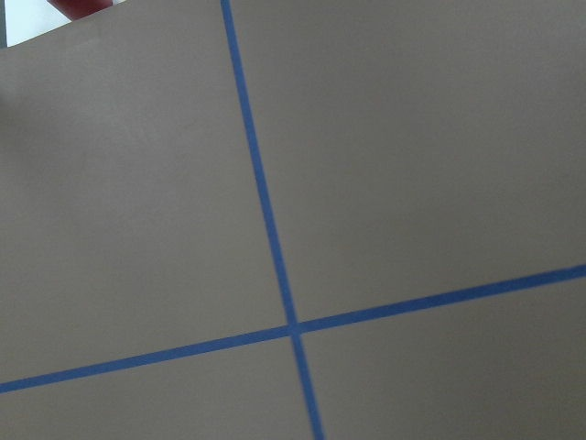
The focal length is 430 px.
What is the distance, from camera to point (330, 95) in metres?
0.405

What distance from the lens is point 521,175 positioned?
1.167 ft

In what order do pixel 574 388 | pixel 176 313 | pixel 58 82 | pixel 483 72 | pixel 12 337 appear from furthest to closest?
pixel 58 82 → pixel 12 337 → pixel 176 313 → pixel 483 72 → pixel 574 388

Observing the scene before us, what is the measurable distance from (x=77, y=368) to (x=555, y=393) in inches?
16.95

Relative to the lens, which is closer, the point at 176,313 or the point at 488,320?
the point at 488,320

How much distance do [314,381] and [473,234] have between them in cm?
18.6

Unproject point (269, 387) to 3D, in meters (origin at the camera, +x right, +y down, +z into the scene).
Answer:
(-0.021, 0.146, 0.379)

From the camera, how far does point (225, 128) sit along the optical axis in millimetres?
426

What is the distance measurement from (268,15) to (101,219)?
272mm

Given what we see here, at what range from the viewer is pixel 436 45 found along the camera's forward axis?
38.9 centimetres

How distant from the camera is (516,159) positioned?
359mm

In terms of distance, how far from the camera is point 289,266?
15.37 inches

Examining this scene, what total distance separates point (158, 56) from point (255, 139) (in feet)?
0.494

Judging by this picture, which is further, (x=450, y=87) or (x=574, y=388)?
(x=450, y=87)

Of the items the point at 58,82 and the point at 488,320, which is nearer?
the point at 488,320

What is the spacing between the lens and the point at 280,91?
0.418m

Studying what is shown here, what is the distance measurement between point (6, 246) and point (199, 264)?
232 millimetres

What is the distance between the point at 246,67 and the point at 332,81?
0.091 m

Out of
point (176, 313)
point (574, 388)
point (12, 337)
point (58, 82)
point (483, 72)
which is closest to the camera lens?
point (574, 388)

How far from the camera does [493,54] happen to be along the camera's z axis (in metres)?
0.376

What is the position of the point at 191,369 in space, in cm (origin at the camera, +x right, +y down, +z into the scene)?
(-9.5, 13.7, 39.8)

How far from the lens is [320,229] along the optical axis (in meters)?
0.389

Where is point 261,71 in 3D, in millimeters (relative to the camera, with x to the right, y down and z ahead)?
(-32, -151, 426)
